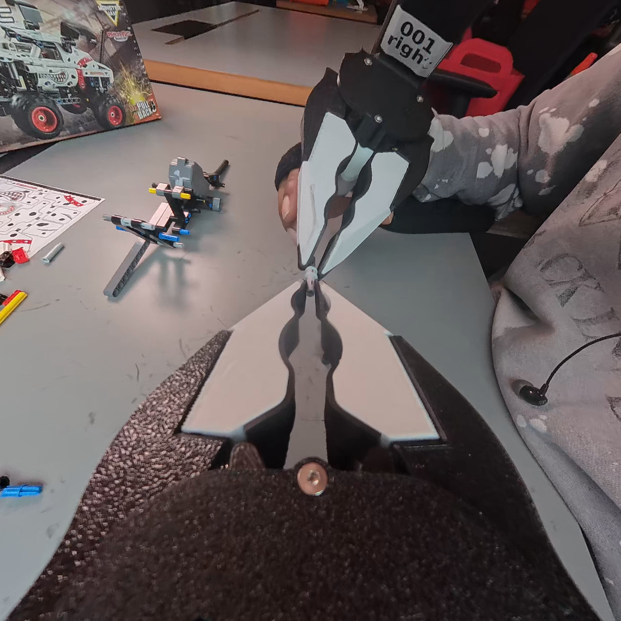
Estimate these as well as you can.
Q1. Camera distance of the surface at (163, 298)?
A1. 232 millimetres

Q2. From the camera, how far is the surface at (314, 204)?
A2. 155 millimetres

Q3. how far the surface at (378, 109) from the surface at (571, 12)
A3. 1058 millimetres

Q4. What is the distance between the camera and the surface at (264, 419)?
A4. 67 millimetres

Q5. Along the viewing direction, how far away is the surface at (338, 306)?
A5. 112 millimetres

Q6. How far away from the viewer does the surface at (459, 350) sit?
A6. 230 millimetres

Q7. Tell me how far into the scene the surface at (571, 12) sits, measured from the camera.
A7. 692 millimetres

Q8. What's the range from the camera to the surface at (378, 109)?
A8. 174 millimetres

